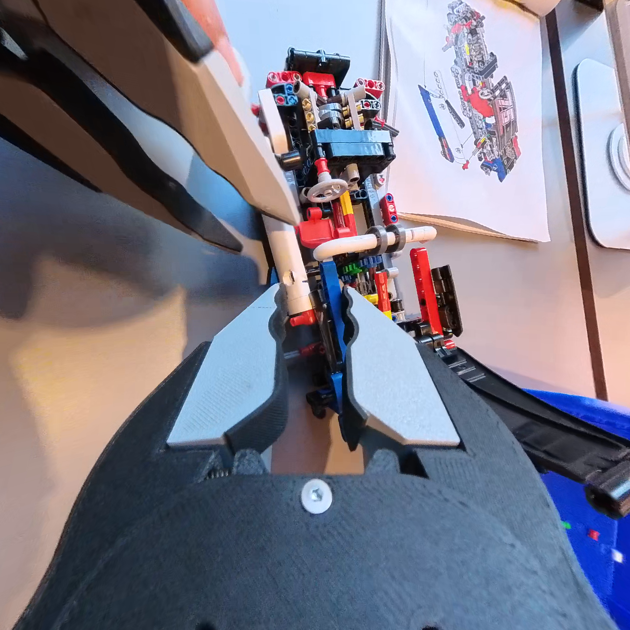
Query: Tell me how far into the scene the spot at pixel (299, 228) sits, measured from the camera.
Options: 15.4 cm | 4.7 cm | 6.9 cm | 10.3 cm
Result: 15.4 cm
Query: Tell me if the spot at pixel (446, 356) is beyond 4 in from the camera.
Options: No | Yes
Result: Yes
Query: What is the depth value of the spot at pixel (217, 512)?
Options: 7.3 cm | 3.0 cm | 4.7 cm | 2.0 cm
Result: 4.7 cm
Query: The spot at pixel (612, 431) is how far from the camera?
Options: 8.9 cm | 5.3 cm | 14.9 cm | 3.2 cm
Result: 14.9 cm
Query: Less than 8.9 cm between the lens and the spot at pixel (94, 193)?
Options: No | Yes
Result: No
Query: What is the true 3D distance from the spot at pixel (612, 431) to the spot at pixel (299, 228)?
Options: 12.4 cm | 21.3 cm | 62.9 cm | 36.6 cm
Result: 21.3 cm
